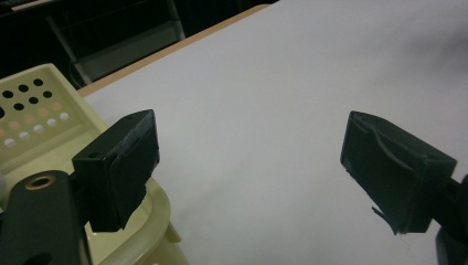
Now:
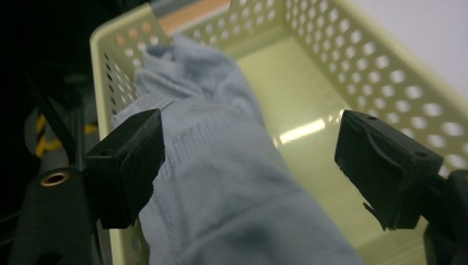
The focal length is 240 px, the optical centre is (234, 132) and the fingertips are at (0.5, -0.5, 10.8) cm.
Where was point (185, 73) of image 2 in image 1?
out of view
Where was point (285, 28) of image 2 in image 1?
[83, 125]
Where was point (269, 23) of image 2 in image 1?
[67, 124]
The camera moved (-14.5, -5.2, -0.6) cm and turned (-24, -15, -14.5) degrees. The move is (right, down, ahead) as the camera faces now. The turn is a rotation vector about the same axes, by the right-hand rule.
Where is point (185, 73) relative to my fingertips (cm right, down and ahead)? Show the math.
In image 1: out of view, so can't triangulate
Depth: about 26.7 cm
Right of the camera = (x - centre x) * depth / focal length = (185 - 234) * 26.7 / 240 = -5.5 cm
Down from the camera = (y - centre y) * depth / focal length = (73 - 132) * 26.7 / 240 = -6.6 cm
Offset = (right, down, depth) - fingertips = (-5.5, -6.6, 26.7) - (0.5, -0.5, 10.8) = (-6.0, -6.1, 15.9) cm
Between the fingers? no
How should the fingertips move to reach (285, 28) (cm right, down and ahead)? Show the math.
In image 1: (83, 125)
Lens distortion: small
Without the rotation = (83, 125) rotated by (24, 15, 14.5) degrees = (166, -7)
Parallax in x = 166 - 285 = -119 px
Pixels from centre = 166 - 234 = -68 px
Depth = (focal length * move right - pixels from centre * move ahead) / parallax = (240 * (-14.5) - (-68) * (-0.6)) / (-119) = (-3480 - 40.8) / (-119) = -3520.8 / (-119) = 29.6 cm
Right of the camera: about 6.4 cm
Down from the camera: about -13.0 cm
Offset = (right, down, depth) - fingertips = (6.4, -13.0, 29.6) - (0.5, -0.5, 10.8) = (5.9, -12.5, 18.8) cm
Between the fingers? no
